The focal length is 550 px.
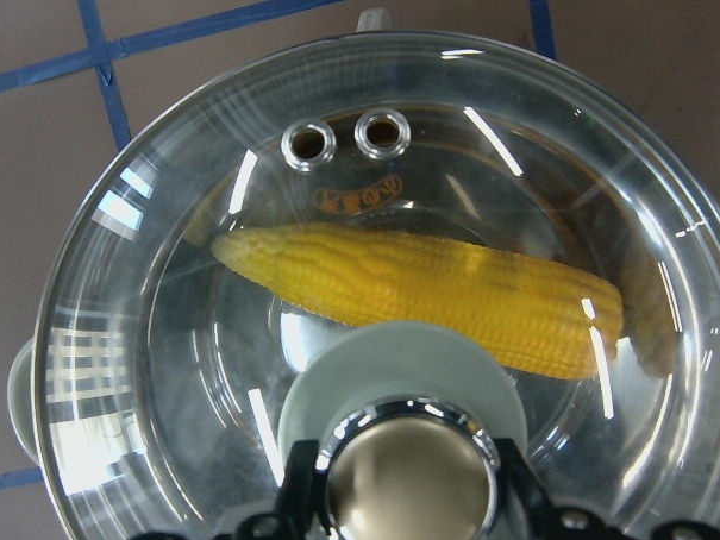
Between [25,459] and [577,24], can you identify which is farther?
[25,459]

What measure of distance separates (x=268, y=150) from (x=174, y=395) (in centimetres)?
11.0

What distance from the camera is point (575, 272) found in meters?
0.228

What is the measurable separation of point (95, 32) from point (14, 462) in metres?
0.274

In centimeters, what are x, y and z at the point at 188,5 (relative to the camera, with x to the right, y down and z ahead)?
(-9.4, -14.6, 30.0)

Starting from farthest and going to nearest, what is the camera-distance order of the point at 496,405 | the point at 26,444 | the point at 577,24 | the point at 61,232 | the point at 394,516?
1. the point at 61,232
2. the point at 577,24
3. the point at 26,444
4. the point at 496,405
5. the point at 394,516

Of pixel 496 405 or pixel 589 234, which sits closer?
pixel 496 405

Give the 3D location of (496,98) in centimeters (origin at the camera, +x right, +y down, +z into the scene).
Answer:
(4.7, -5.9, 18.6)

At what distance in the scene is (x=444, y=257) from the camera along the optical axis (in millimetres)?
229

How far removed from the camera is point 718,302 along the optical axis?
0.614 feet

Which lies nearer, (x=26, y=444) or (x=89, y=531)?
(x=89, y=531)

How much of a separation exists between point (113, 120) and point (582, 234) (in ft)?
0.849

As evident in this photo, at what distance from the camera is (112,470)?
8.11 inches

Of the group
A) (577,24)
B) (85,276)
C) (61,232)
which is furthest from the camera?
(61,232)

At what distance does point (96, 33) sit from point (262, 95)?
182 millimetres

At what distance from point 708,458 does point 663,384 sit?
1.15 inches

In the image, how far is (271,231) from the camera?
231 millimetres

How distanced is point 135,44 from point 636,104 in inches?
10.98

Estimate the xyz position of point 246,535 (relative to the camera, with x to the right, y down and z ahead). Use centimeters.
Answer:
(-2.2, 5.2, 10.8)

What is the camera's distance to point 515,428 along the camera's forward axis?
0.154 m

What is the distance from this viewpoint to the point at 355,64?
180mm

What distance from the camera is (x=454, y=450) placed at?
13.0 cm

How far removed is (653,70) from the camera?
293 mm
